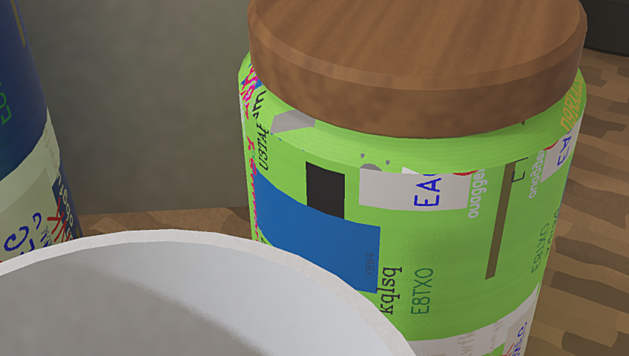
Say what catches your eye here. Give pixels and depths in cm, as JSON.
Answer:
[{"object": "jar", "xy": [417, 153], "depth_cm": 15.2}]

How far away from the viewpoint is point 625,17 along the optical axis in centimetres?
37.5

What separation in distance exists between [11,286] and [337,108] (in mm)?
71

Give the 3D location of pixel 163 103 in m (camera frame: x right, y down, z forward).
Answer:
(-0.055, -0.027, 0.264)

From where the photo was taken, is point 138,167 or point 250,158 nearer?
point 250,158

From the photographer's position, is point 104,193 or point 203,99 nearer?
point 203,99

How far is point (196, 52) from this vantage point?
25.3 cm

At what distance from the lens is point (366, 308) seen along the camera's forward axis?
0.110 m

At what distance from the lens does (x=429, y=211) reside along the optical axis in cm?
15.8

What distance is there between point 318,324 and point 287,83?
0.058 m

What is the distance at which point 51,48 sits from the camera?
0.248 metres

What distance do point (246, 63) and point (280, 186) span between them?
0.036 m

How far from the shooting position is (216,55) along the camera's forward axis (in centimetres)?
25.4

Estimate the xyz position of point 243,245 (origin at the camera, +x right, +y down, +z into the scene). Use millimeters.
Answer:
(-12, 11, 122)

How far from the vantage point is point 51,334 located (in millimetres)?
129

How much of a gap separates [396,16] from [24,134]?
99 millimetres

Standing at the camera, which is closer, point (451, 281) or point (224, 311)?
point (224, 311)

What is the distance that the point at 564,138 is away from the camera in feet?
0.535
